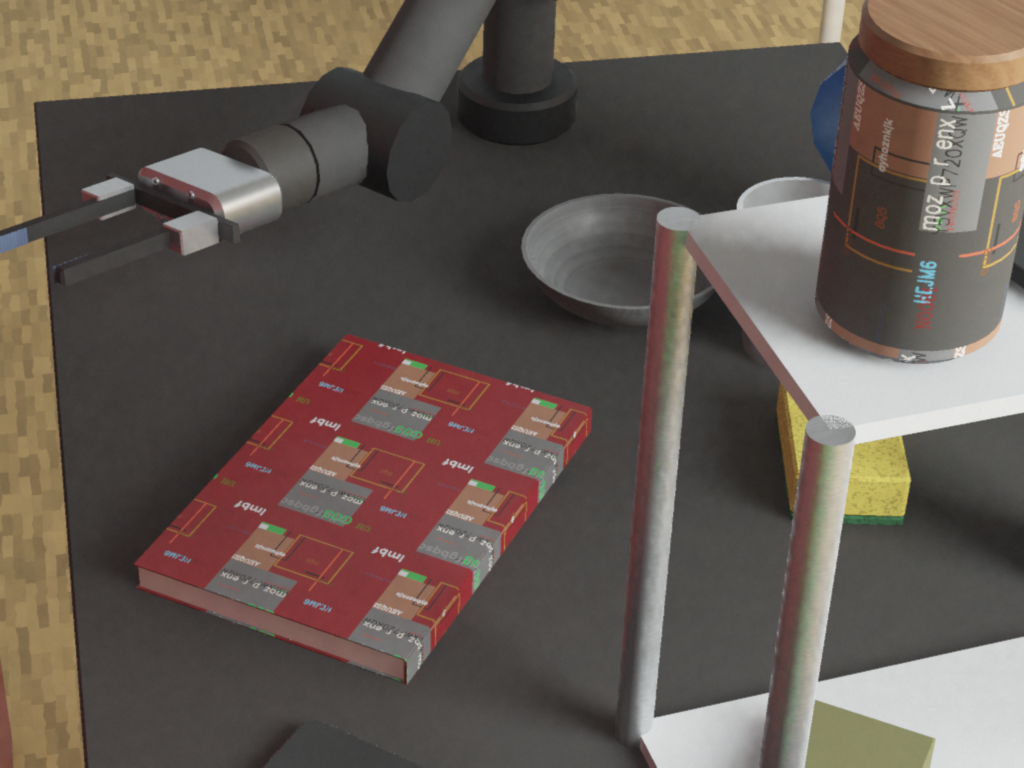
Input: Please compute the straight-line distance between the jar @ column 926, row 179 and the bowl @ column 601, row 257.
(A) 2.36 m (B) 0.69 m (C) 1.27 m (D) 4.38 m
Output: B
Input: Find the distance between the bowl @ column 601, row 257 and the camera.
(A) 0.23 m (B) 1.51 m (C) 0.43 m (D) 0.80 m
Output: B
Input: From this vantage point, how far off is the jar @ column 926, row 179?
(A) 0.39 m (B) 0.83 m (C) 1.74 m
Output: B
